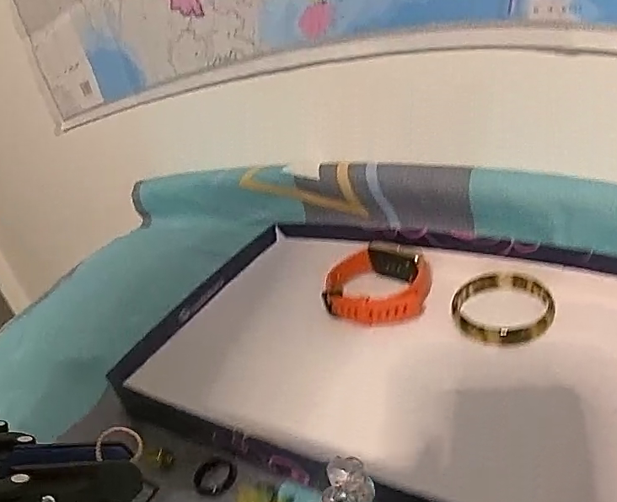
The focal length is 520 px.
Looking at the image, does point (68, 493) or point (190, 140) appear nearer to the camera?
point (68, 493)

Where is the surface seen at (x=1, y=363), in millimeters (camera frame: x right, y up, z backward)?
(-294, -89, -425)

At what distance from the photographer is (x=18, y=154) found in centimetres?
88.9

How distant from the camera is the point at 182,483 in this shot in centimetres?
24.3

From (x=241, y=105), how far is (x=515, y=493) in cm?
43.2

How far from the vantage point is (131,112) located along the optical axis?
0.616m

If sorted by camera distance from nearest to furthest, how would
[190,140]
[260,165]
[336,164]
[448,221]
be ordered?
[448,221] → [336,164] → [260,165] → [190,140]

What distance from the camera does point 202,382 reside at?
0.305 metres

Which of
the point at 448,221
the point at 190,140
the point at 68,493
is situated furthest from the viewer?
the point at 190,140

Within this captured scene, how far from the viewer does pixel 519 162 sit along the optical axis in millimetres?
362

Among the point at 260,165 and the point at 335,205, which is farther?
the point at 260,165

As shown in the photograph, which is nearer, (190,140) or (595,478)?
(595,478)

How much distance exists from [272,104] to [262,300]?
0.707 feet

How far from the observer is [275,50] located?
1.463ft

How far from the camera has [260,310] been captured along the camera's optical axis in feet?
1.151

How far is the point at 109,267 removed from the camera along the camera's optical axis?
53.5cm

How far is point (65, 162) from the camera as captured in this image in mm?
792

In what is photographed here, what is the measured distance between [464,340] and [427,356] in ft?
0.078

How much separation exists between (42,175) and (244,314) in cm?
71.2

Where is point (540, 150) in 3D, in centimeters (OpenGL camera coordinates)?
(16.5, 8.2, -34.7)

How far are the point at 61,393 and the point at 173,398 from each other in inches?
4.63

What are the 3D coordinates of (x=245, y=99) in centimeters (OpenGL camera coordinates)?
(-6.0, 15.3, -49.7)

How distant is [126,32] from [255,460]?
51.3cm
